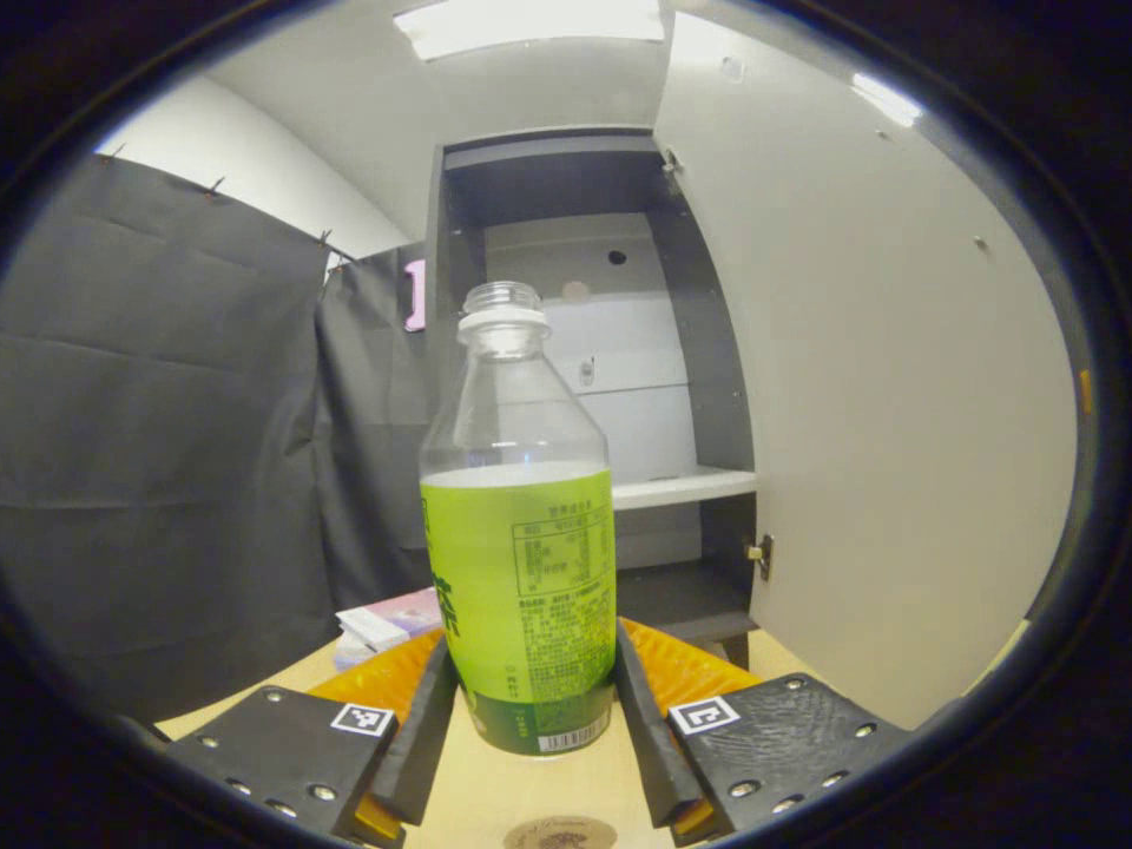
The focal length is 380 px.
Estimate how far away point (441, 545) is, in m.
0.089
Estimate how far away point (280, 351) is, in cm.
44.9
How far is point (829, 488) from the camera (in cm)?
11.0
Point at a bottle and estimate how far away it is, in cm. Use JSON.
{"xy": [519, 519], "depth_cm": 8.1}
